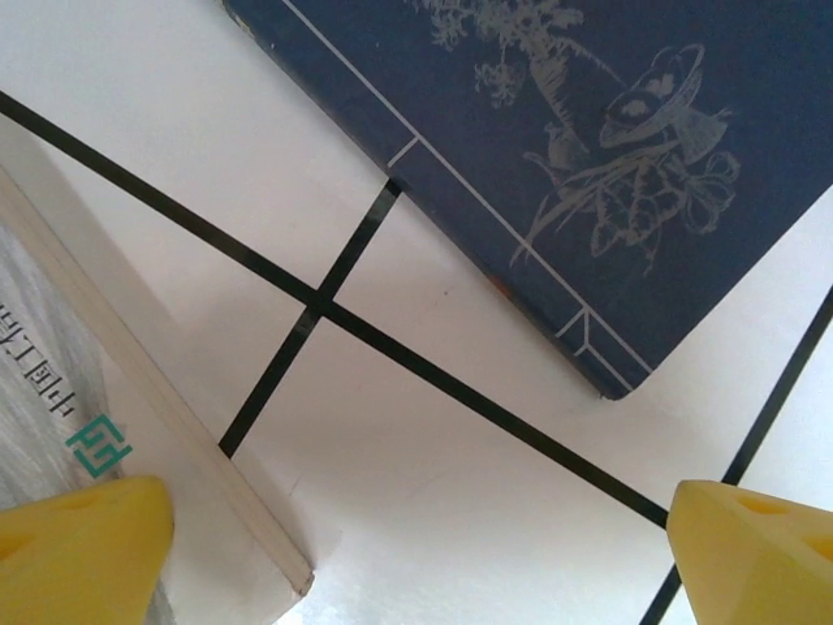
the white sketching book @ column 94, row 413 horizontal side vs hand: left
the white sketching book @ column 94, row 413 distance along gripper axis: 1.8 centimeters
EE-frame vertical error the white sketching book @ column 94, row 413: 0.6 centimeters up
